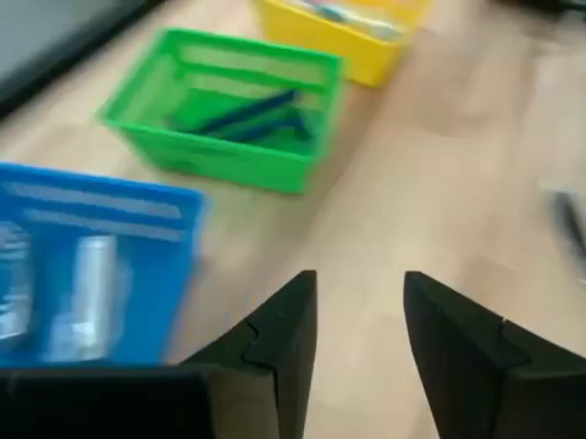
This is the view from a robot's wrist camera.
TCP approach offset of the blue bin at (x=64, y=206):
6 in
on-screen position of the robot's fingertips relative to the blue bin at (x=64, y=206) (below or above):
Below
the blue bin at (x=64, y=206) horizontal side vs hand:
Left
